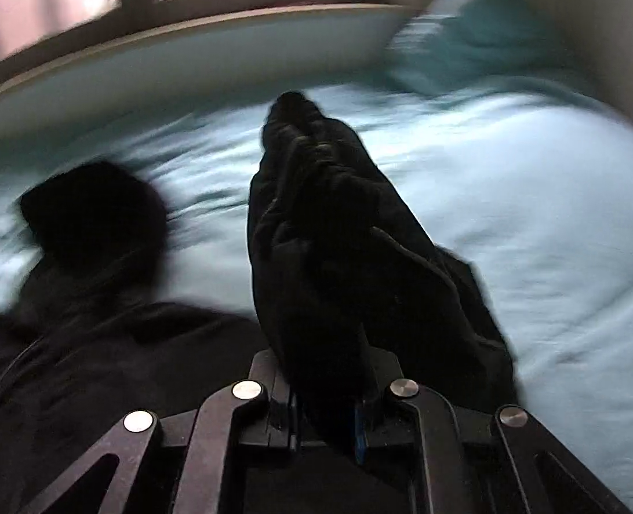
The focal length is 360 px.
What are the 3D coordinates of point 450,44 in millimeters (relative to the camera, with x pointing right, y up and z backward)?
(238, 371, -514)

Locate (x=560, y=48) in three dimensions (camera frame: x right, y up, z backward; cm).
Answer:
(42.8, 35.3, -42.9)

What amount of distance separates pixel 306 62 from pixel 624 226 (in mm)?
655

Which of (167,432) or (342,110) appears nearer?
(167,432)

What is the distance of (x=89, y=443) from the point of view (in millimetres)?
253

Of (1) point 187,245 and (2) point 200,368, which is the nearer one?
(2) point 200,368

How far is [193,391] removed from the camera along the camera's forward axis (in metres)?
0.299

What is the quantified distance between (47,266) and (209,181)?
0.279 metres

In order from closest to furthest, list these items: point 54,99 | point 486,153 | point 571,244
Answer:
point 571,244, point 486,153, point 54,99

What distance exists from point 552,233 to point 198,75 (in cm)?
69.6

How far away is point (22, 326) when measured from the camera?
12.64 inches

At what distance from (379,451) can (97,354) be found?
0.361m

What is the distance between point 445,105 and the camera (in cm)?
53.4

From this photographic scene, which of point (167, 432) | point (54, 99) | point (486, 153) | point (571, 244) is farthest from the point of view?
point (54, 99)

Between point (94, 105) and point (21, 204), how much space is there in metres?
0.377

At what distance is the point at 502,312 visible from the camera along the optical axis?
29.7 centimetres

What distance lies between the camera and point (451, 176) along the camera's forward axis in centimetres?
41.3

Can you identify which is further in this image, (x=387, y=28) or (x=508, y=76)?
(x=387, y=28)

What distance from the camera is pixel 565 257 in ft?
0.931

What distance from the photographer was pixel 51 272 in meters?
0.371

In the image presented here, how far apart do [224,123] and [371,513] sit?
61.6 cm

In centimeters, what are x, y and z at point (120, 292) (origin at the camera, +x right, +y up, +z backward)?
(-23.0, -4.6, -37.2)

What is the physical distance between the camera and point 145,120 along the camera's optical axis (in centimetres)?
61.1
